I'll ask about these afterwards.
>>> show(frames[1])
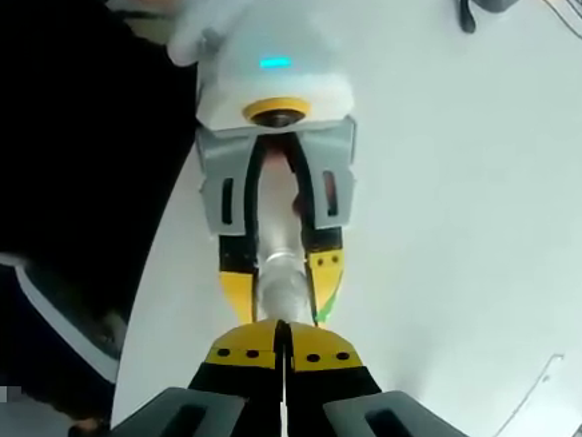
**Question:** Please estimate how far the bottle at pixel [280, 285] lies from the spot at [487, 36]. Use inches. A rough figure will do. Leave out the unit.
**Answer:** 14

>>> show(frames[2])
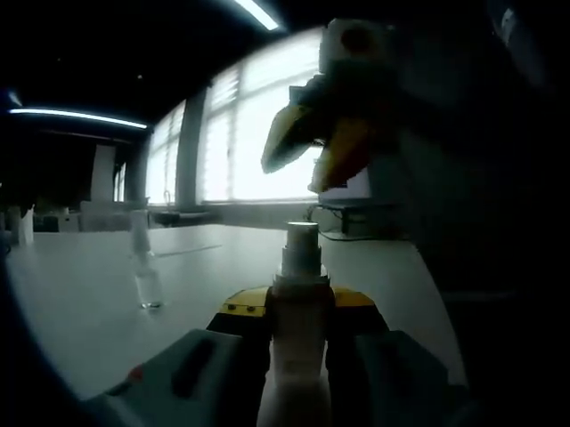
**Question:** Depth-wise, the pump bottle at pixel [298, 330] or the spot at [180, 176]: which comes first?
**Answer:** pump bottle at pixel [298, 330]

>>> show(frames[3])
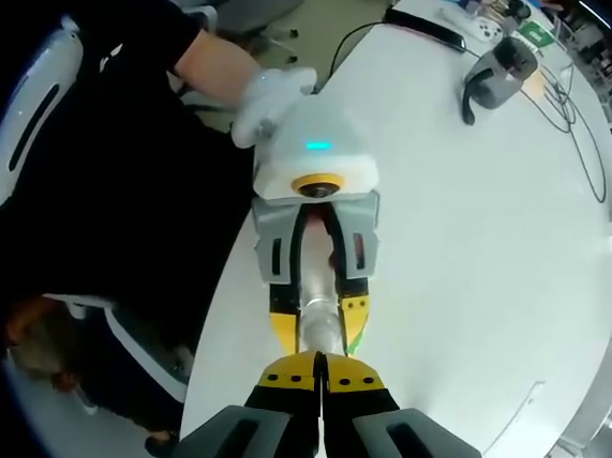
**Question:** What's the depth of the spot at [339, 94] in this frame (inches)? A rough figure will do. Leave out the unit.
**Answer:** 10

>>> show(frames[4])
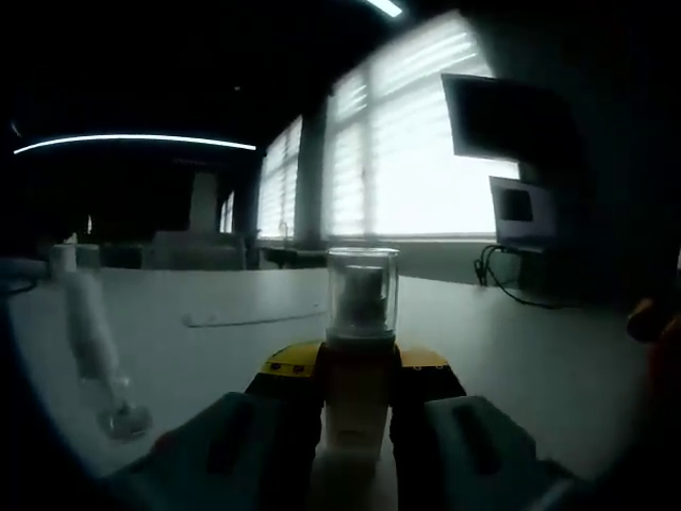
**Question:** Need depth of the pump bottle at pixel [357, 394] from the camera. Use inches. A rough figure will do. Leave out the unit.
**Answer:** 3

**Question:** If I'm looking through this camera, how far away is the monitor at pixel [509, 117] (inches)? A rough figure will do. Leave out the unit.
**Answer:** 22

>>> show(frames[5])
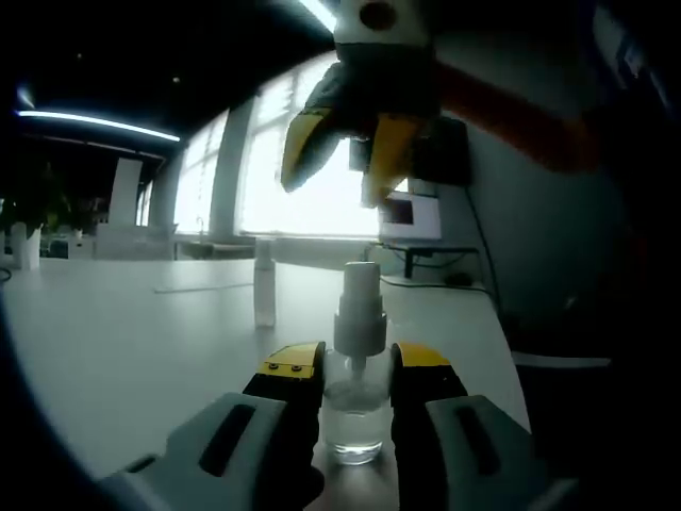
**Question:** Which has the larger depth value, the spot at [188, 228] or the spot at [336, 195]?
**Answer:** spot at [188, 228]

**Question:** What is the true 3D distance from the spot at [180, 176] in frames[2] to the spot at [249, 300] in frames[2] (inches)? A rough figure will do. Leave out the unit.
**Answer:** 107

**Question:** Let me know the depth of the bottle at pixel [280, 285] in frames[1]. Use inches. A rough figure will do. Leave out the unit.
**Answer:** 6

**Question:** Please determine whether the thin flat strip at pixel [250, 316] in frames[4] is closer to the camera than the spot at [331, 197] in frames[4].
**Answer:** Yes

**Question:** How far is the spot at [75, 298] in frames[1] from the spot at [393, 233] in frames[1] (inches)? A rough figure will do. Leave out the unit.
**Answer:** 15

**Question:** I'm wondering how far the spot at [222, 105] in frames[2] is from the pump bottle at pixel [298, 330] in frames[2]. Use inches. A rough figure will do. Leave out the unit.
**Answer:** 99

